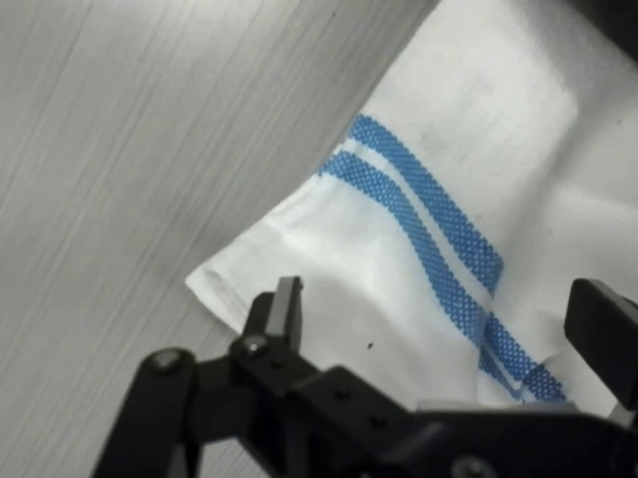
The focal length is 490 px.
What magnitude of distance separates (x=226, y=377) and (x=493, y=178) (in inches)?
4.41

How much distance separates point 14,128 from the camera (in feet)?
0.669

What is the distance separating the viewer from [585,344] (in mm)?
147

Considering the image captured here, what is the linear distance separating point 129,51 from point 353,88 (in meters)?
0.086

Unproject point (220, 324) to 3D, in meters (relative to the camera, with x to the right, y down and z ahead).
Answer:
(-0.043, 0.038, 0.219)

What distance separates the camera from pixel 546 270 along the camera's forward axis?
176mm

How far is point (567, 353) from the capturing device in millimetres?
179

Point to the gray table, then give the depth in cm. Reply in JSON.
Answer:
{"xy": [48, 200], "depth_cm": 21.2}

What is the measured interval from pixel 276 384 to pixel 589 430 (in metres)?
0.062

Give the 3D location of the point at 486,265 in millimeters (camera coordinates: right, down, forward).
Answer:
(61, 10, 175)

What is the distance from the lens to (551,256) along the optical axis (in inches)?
6.86

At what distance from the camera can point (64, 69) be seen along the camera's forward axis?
0.194m

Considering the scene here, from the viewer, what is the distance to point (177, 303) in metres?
0.219

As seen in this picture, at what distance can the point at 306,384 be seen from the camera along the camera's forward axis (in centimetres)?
9.5

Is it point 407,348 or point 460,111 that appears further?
point 407,348

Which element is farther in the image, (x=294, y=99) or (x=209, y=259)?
(x=209, y=259)

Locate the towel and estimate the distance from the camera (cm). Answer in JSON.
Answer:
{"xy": [513, 200], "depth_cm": 16.8}

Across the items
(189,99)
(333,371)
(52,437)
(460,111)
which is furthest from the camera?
(52,437)
